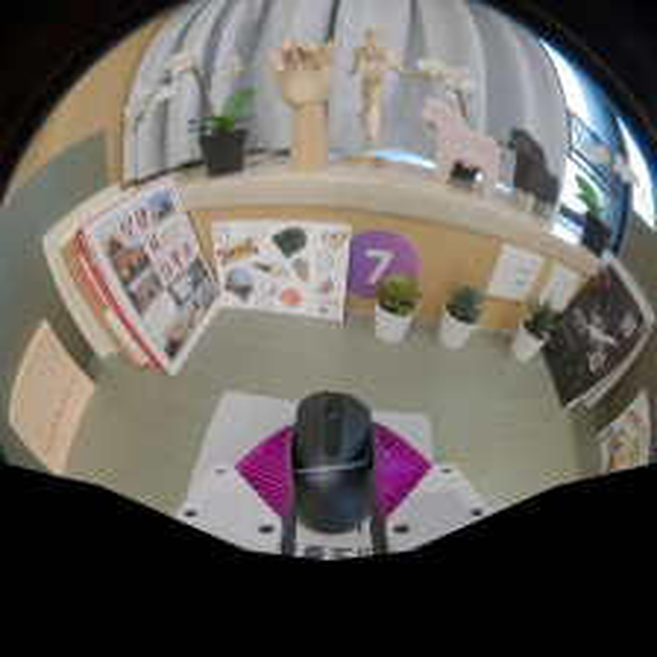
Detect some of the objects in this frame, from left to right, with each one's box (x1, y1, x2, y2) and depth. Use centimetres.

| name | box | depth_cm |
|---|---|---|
| magazine | [76, 179, 220, 375] | 25.2 |
| white sticker sheet | [211, 220, 352, 320] | 36.4 |
| small potted succulent | [375, 273, 419, 343] | 33.6 |
| pink horse figurine | [419, 97, 499, 199] | 26.9 |
| small potted succulent | [437, 285, 484, 349] | 32.8 |
| small potted succulent | [510, 299, 557, 361] | 32.2 |

